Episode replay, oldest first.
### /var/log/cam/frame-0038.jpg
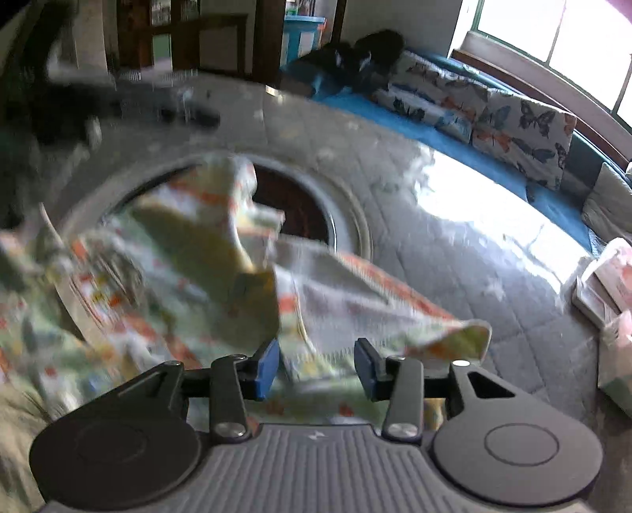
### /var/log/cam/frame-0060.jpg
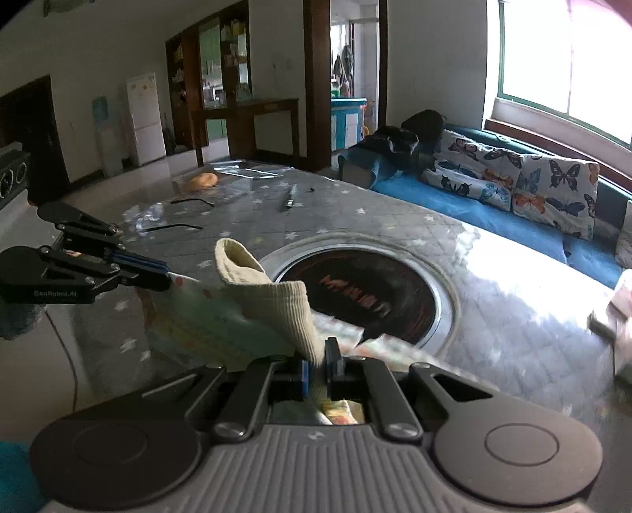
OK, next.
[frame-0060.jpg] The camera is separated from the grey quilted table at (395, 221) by 58.5cm.
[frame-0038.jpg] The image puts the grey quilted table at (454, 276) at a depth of 24.6cm.
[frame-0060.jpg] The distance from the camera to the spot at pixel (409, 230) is 55.2cm.
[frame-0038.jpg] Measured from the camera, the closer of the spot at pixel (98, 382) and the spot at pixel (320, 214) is the spot at pixel (98, 382).
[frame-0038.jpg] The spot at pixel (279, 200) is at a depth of 28.4cm.
